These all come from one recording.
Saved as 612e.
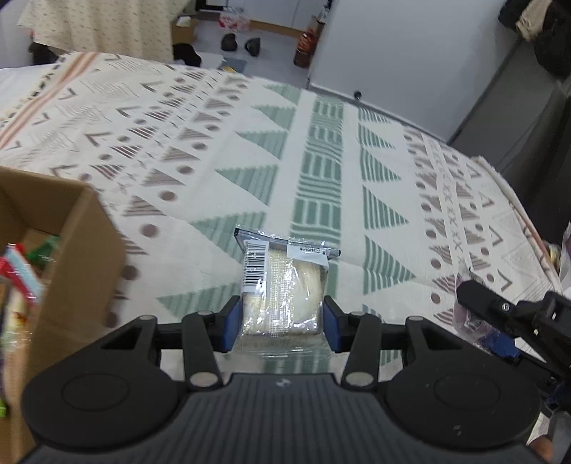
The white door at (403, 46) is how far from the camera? 960 millimeters
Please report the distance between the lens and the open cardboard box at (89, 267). 138 millimeters
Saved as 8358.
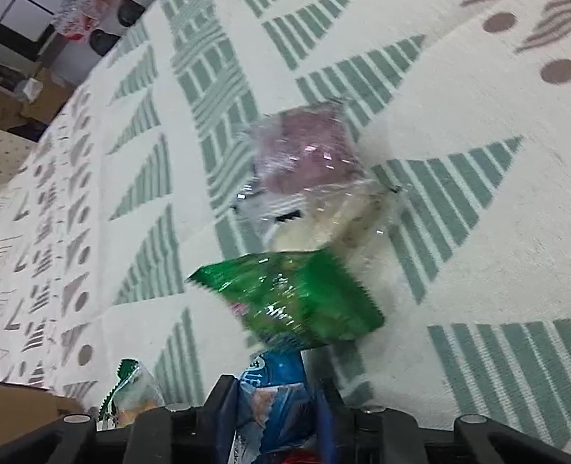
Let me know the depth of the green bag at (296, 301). 144 millimeters
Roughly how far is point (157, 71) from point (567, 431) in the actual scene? 409 millimeters
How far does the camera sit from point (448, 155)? 184 millimeters
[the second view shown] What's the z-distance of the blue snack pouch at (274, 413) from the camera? 123 millimeters
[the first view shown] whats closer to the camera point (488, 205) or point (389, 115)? point (488, 205)
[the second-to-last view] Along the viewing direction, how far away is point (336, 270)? 258 millimeters
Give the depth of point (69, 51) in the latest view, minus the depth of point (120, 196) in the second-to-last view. 2035 millimeters
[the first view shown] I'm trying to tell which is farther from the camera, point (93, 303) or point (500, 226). point (500, 226)
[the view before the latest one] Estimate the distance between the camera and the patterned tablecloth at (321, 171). 336 millimeters
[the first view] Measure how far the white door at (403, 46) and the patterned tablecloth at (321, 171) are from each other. 1199 millimeters
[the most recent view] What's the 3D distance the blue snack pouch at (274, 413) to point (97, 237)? 271 millimeters
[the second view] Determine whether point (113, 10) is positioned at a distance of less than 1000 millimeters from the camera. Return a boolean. false
